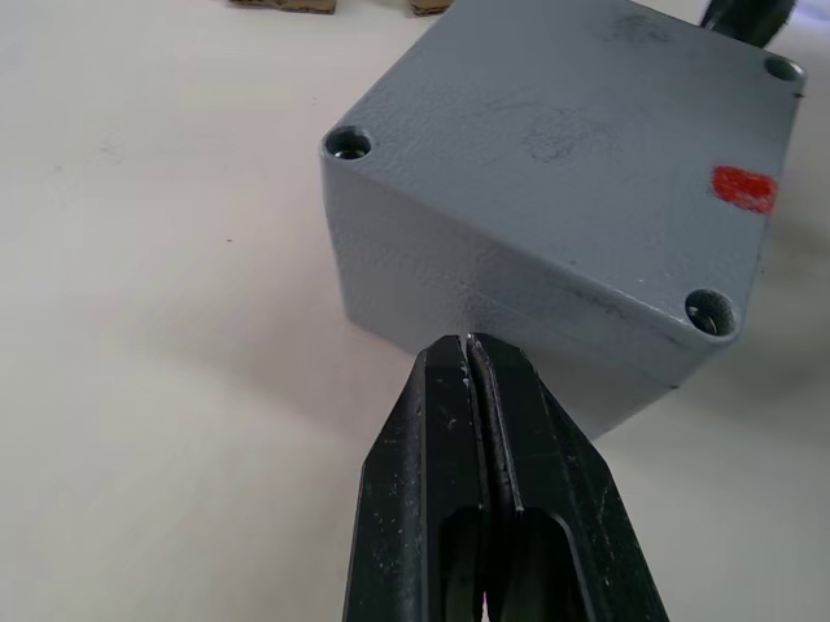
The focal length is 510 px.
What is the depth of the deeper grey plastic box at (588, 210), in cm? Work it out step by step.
Actual size ≈ 7.0 cm
Endpoints: (341, 122), (755, 271)
Apparent size = sqrt((755 - 341)^2 + (271 - 122)^2) = 440 px
Distance from the camera = focal length * actual size / apparent size = 510 * 7.0 / 440 = 8.1 cm
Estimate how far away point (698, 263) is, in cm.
7.8
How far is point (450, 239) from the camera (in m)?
0.080
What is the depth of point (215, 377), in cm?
12.5
